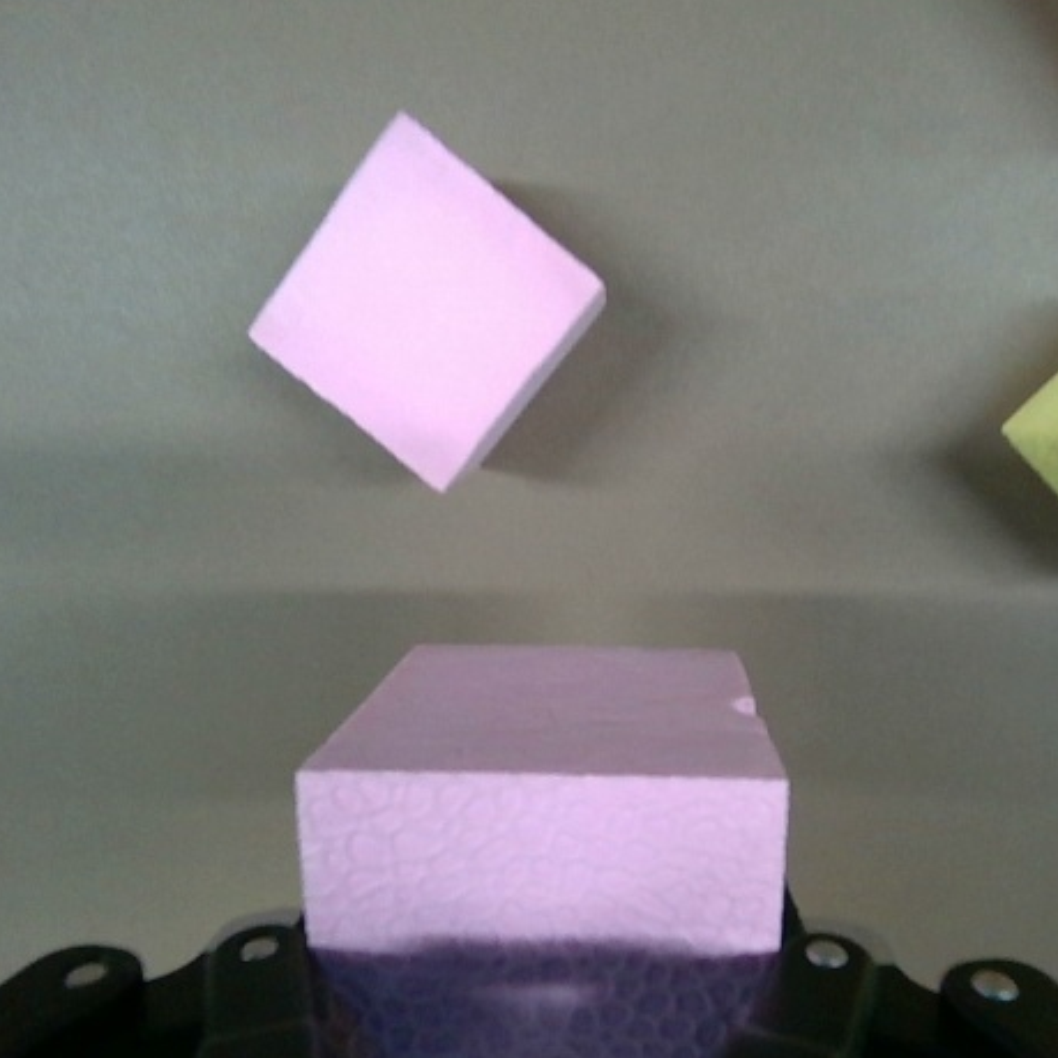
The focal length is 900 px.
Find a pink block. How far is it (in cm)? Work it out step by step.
Pixel: (427, 305)
Opposite edges: (340, 409), (508, 201)
Size in pixels = sqrt((508 - 340)^2 + (409 - 201)^2) = 267 px
Actual size ≈ 6.2 cm
Distance = focal length * actual size / size in pixels = 900 * 6.2 / 267 = 20.9 cm
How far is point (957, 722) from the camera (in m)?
0.295
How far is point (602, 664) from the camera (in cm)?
16.0
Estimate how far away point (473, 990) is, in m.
0.110
